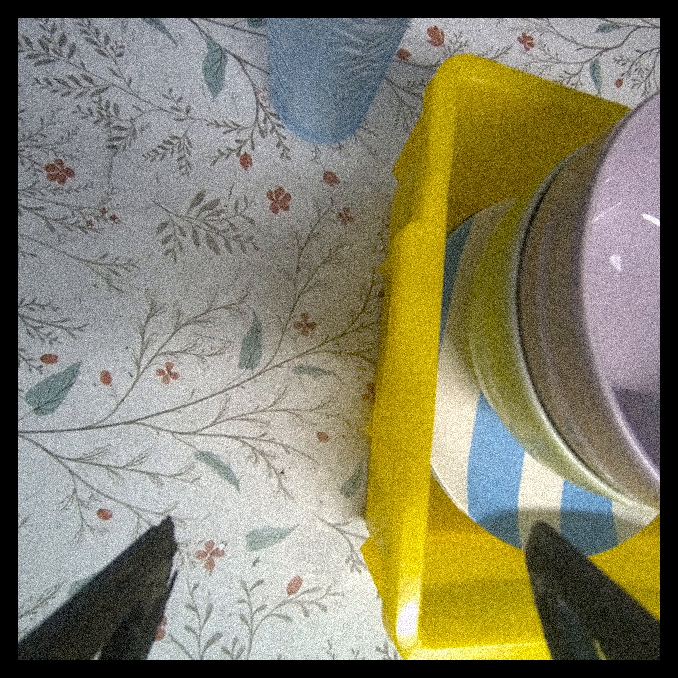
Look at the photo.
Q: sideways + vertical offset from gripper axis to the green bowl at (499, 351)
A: Move the gripper 2.5 inches to the right and 0.7 inches up.
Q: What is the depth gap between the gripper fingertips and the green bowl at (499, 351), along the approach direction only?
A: Still 2.6 inches.
